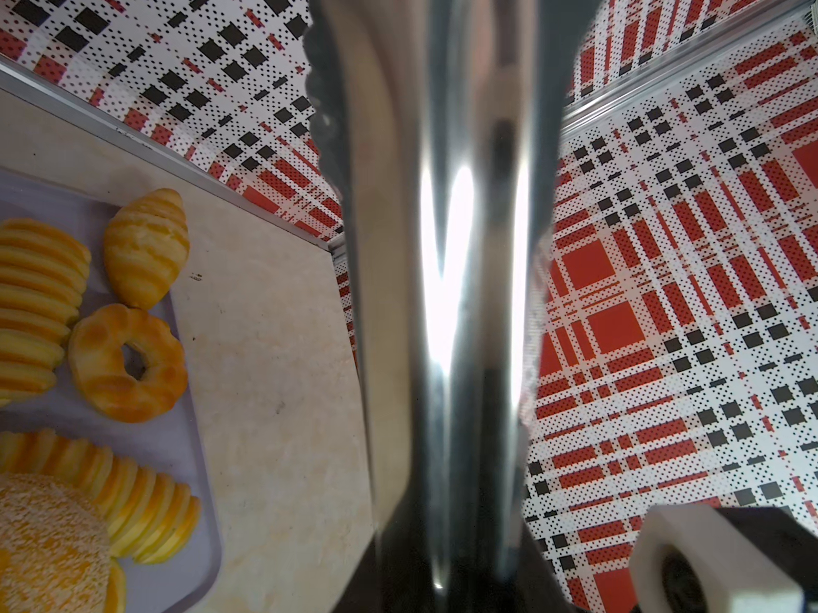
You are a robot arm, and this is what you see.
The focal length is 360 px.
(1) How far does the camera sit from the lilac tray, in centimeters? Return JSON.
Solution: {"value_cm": 34.5}
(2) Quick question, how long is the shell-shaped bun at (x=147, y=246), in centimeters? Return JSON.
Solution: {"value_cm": 10.6}
